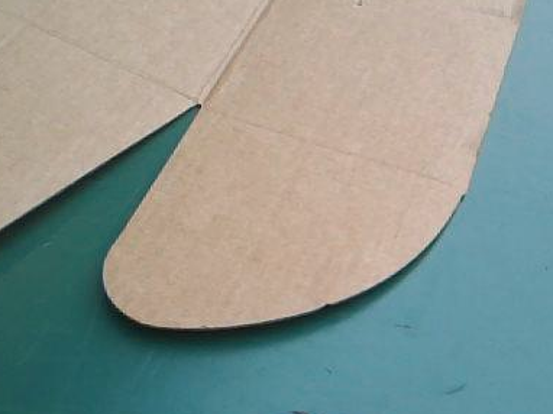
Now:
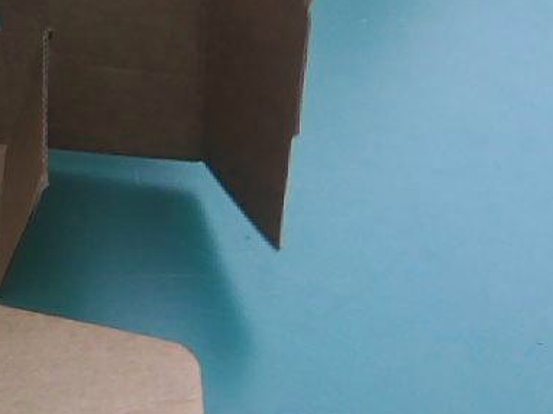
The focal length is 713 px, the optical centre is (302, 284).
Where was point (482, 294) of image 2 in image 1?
out of view
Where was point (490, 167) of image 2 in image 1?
out of view
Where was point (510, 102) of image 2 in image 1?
out of view
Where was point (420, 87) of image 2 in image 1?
out of view
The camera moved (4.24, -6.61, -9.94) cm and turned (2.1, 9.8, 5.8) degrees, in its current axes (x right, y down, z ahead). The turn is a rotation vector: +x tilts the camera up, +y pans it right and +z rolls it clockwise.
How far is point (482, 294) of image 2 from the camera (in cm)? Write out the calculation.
Same point in image 1: out of view, so can't triangulate
Depth ≈ 40.3 cm
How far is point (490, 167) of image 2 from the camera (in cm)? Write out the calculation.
Same point in image 1: out of view, so can't triangulate
Depth ≈ 46.8 cm
